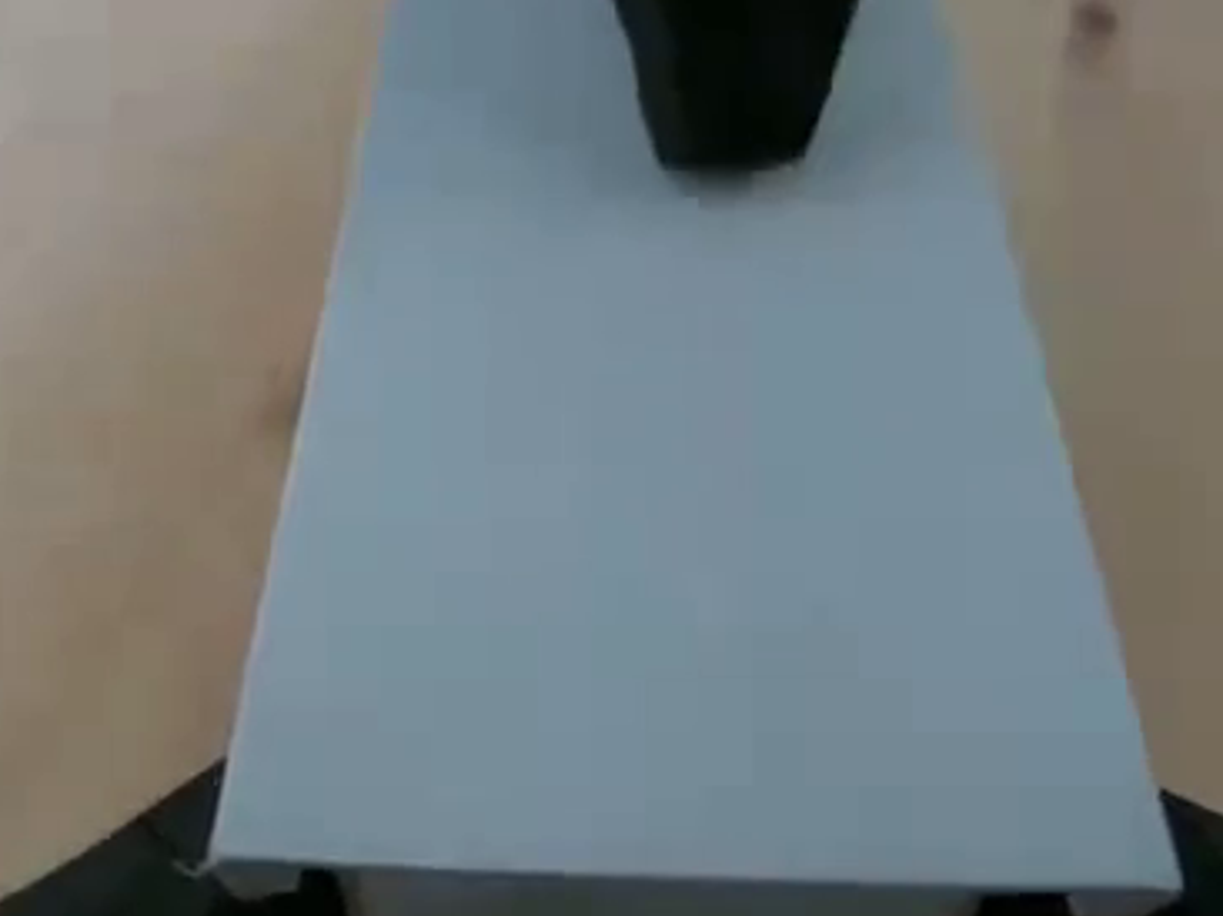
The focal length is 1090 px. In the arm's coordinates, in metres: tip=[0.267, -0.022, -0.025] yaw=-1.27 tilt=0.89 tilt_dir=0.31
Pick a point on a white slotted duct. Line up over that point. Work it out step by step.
White slotted duct: at (690, 566)
Spot straight below the gripper: (647, 728)
Offset right in the picture ≈ 0.001 m
Offset up in the picture ≈ -0.001 m
Picture right, in the arm's axes = (cos(yaw), sin(yaw)) = (cos(-1.27), sin(-1.27)) = (0.296, -0.955)
Picture up, in the arm's axes = (-sin(yaw), cos(yaw)) = (0.955, 0.296)
Move = offset right × picture right + offset up × picture up = 0.001 × (0.296, -0.955) + (-0.001) × (0.955, 0.296) = (-0.001, -0.001) m
New position = tip + move = (0.267, -0.022) + (-0.001, -0.001) = (0.266, -0.023) m
Distance to move = √((-0.001)² + (-0.001)²) = 0.001 m
Lined up before moving (within 0.02 m)? 0.001 < 0.02, so yes
